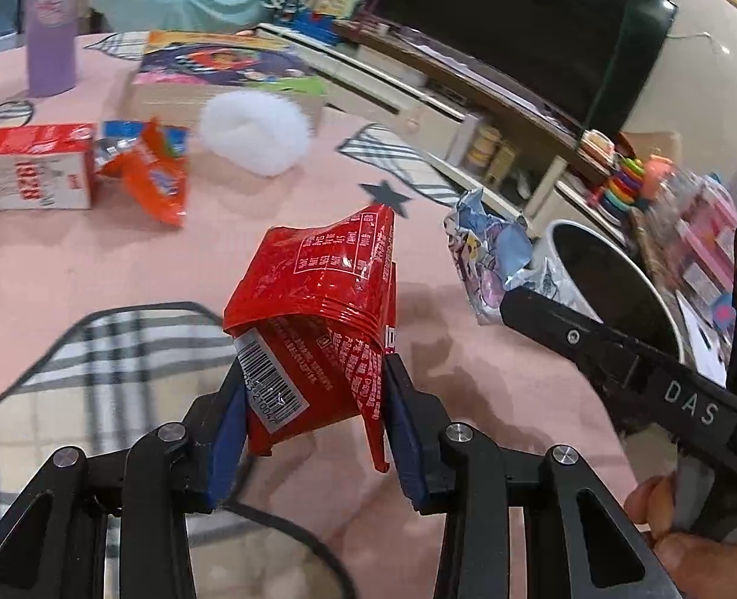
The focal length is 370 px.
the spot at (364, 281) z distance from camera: 4 inches
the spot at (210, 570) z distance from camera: 4 inches
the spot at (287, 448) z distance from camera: 6 inches
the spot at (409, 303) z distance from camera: 9 inches
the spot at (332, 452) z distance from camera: 6 inches
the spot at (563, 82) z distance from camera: 41 inches
